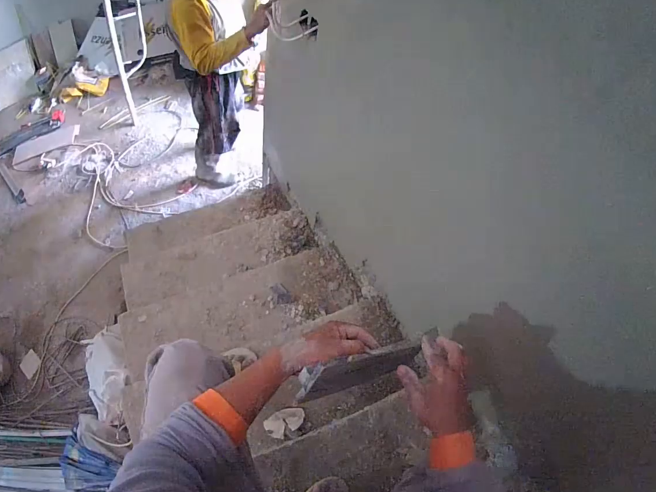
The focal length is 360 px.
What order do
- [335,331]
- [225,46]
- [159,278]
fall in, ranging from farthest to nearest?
[159,278] → [225,46] → [335,331]

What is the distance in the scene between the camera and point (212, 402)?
390mm

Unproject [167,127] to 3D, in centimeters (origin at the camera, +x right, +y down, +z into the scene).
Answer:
(-109.9, -83.0, 218.9)

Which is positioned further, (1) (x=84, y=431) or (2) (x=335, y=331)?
(1) (x=84, y=431)

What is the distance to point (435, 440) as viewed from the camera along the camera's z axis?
16.59 inches

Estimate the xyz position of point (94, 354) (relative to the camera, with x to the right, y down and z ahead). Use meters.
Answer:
(-1.021, 0.460, 1.254)

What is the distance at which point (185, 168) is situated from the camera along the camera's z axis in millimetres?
2061

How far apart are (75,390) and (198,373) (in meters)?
1.49

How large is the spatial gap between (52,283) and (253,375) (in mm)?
1756

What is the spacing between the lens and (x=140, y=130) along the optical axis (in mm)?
2159

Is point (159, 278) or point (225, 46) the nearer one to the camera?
point (225, 46)

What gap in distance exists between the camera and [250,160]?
2182 mm

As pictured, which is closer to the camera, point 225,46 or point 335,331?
point 335,331

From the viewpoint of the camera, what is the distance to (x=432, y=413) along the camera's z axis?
435mm

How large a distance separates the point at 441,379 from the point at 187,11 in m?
1.29

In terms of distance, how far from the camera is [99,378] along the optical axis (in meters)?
1.14

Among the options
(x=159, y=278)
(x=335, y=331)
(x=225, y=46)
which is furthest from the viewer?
(x=159, y=278)

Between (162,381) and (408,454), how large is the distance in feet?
2.00

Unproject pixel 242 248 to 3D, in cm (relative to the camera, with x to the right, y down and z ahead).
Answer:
(-35.0, 0.8, 144.0)

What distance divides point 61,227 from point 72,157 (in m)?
0.57

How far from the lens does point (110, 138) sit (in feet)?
6.82

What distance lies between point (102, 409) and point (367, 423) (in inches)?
44.07

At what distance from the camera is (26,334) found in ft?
4.50
